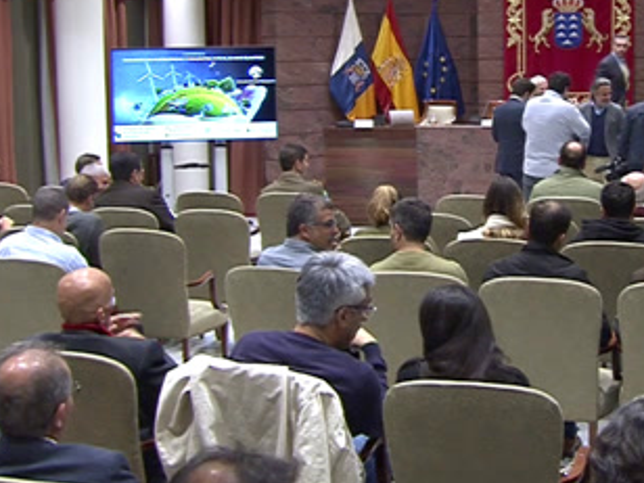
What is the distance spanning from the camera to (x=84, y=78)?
46.8 ft

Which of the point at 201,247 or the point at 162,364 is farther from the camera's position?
the point at 201,247

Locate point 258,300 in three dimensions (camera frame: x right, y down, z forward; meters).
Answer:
(-0.27, 0.25, 6.00)

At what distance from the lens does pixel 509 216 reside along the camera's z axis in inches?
272

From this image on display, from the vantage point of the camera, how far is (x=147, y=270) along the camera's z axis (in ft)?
23.0

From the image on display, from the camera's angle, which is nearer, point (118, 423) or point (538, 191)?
point (118, 423)

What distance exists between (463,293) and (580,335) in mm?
1231

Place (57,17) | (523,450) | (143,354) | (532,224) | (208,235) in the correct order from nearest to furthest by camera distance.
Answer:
(523,450) → (143,354) → (532,224) → (208,235) → (57,17)

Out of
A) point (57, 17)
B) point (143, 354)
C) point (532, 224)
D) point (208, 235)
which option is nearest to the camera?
point (143, 354)

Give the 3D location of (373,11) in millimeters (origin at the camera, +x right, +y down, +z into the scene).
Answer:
(589, -2641, 16126)

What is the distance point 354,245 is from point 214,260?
1347 mm

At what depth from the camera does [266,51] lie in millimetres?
13650

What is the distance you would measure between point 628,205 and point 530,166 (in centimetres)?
447

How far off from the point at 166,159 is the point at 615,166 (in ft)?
17.5

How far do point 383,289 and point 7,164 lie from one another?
9.23 meters

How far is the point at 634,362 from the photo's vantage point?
509cm

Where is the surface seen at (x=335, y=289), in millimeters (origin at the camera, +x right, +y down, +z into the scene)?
(41, 144, 4200)

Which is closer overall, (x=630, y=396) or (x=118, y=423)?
(x=118, y=423)

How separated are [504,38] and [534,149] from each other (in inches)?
204

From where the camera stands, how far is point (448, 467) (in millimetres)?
3702

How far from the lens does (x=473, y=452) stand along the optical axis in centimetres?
366

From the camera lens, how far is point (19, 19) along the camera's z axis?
15003 mm

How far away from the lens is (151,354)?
4.50 meters
